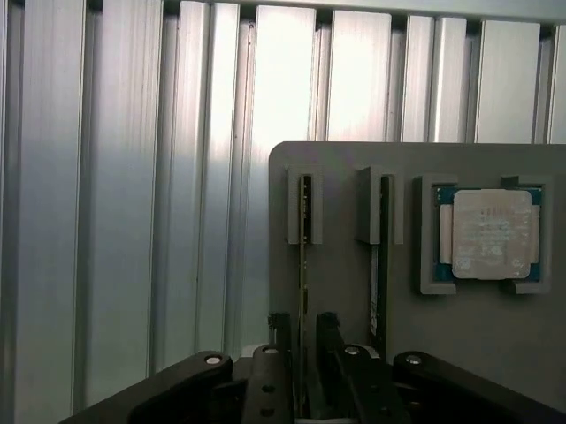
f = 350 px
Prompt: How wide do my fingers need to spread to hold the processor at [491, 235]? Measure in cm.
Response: around 4.9 cm

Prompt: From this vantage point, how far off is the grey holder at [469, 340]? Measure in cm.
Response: around 17.8 cm

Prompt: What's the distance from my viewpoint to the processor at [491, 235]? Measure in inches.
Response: around 6.5 in

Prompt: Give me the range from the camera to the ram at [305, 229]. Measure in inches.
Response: around 6.2 in

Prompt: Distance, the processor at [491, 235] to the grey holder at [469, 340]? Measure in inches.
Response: around 2.2 in

